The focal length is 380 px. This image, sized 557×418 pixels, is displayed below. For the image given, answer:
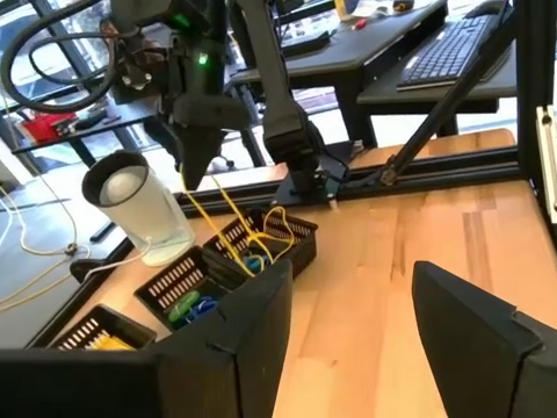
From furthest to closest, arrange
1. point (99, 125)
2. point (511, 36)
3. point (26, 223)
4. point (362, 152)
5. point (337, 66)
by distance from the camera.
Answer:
point (26, 223), point (99, 125), point (337, 66), point (362, 152), point (511, 36)

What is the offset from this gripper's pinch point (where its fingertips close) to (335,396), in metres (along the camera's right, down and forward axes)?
(0.037, 0.168, 0.261)

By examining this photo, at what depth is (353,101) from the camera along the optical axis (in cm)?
88.1

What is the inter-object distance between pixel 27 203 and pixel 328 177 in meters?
4.57

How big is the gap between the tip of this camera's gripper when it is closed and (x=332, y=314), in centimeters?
36.8

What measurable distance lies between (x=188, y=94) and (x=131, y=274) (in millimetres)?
468

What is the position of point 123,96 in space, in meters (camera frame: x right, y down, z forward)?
(-0.142, -0.104, 0.364)

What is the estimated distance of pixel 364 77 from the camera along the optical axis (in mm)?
854

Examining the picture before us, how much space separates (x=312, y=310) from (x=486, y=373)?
421 millimetres

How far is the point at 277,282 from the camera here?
88mm

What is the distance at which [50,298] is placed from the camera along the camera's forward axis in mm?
2527

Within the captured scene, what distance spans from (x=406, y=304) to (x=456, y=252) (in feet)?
0.34

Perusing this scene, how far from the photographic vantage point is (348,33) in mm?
1088

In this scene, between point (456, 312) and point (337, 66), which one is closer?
point (456, 312)

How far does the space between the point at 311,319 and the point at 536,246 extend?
0.29 metres

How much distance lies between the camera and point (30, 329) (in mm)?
2312

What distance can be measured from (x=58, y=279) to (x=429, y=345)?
3.06 m

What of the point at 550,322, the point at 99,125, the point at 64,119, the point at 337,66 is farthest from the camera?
the point at 64,119

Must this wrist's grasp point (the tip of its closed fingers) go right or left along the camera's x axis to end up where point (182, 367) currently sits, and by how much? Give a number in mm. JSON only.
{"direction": "left", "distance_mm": 31}

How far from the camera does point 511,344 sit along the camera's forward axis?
5.7cm

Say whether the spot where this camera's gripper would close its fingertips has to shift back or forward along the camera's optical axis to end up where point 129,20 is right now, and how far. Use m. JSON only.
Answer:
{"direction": "forward", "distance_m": 0.217}

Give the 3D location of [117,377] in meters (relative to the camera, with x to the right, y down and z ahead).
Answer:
(-0.015, 0.016, 0.037)

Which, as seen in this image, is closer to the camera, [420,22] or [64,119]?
[420,22]

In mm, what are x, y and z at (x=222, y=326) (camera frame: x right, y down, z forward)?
(-10, 21, 67)

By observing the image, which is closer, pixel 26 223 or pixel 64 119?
pixel 64 119

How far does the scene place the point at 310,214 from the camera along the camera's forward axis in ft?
2.14

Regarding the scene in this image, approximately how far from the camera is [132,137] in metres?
4.01
